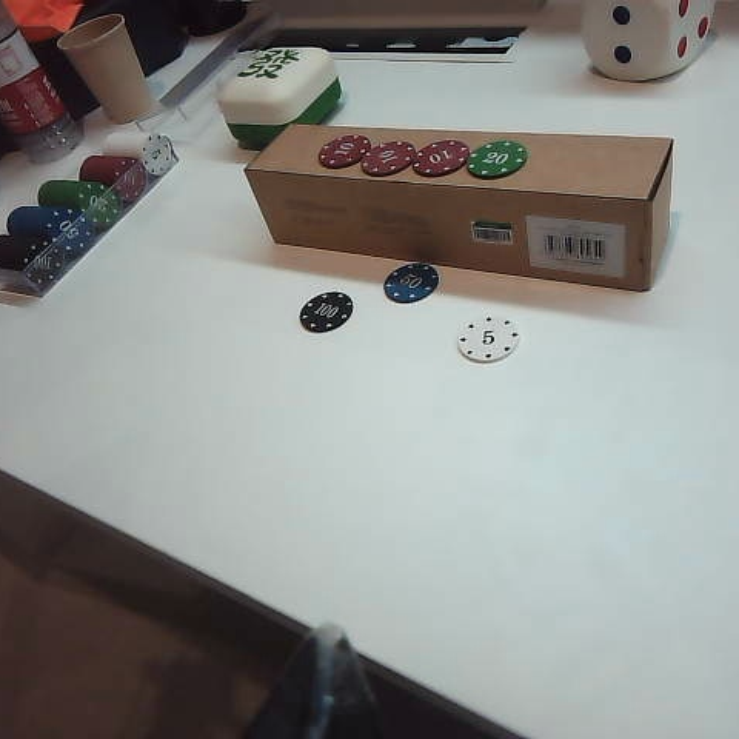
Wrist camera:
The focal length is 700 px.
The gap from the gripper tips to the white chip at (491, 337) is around 35 centimeters.
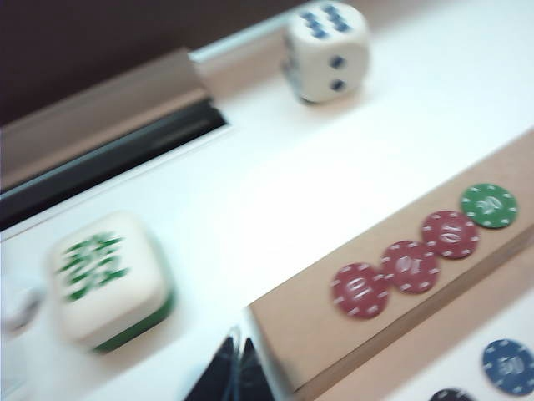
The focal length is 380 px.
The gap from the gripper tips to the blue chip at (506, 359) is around 27 centimeters.
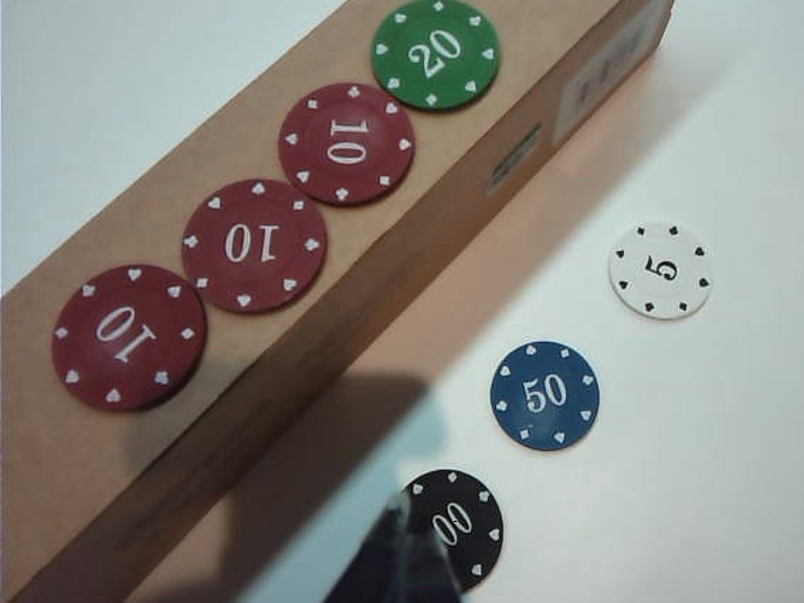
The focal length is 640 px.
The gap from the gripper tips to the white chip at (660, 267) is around 18 centimeters.
